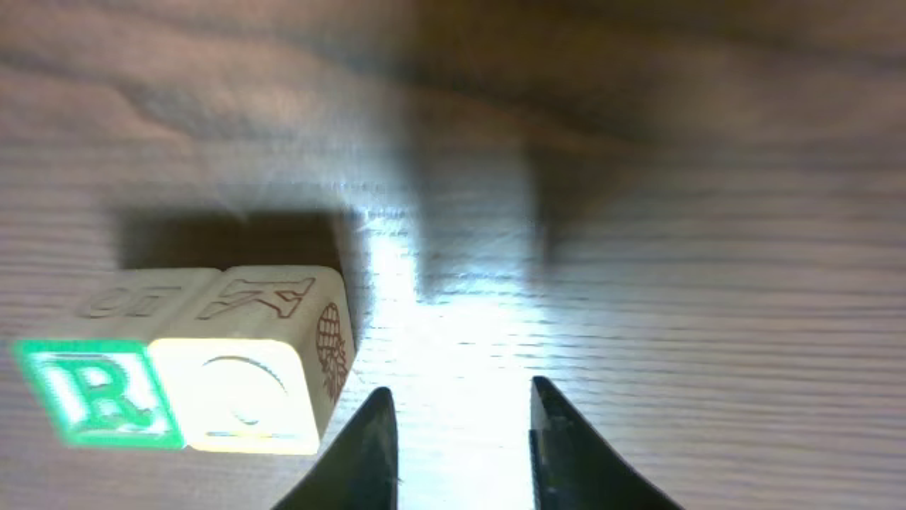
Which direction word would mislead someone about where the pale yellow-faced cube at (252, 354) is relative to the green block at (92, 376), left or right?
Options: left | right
left
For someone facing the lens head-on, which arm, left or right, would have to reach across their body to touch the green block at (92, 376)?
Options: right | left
left
